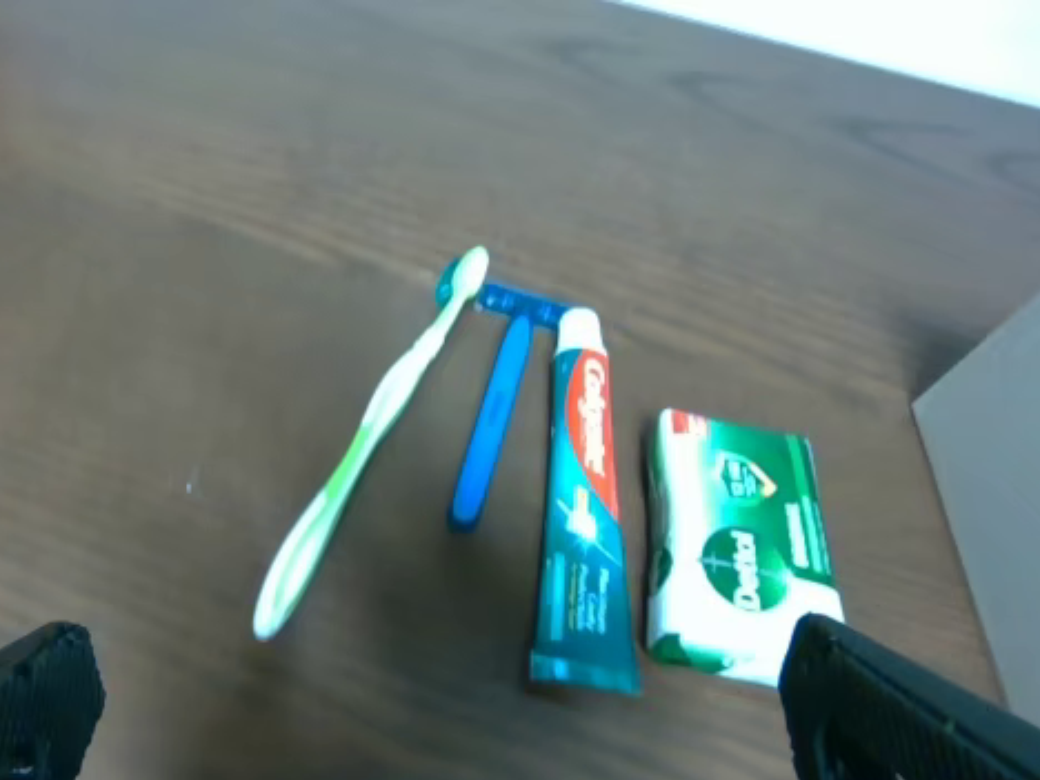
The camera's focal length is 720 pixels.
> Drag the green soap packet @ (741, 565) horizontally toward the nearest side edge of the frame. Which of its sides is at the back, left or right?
left
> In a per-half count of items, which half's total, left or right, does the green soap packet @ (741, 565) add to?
right
